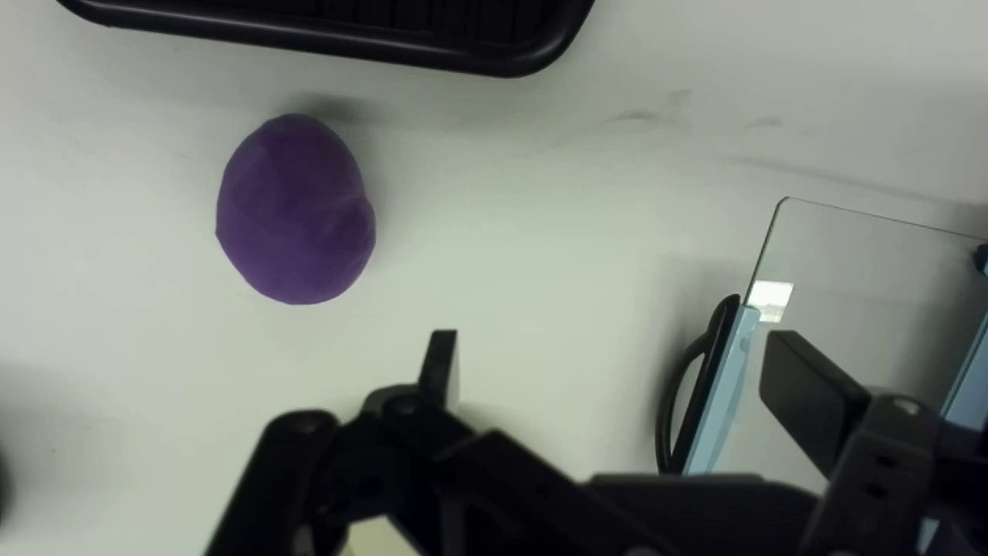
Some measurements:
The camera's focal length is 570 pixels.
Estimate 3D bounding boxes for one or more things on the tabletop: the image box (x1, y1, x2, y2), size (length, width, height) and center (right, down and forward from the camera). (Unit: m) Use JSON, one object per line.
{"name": "purple clay ball", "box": [216, 114, 375, 305], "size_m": [0.078, 0.063, 0.063], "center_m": [-0.089, -0.033, 0.268]}

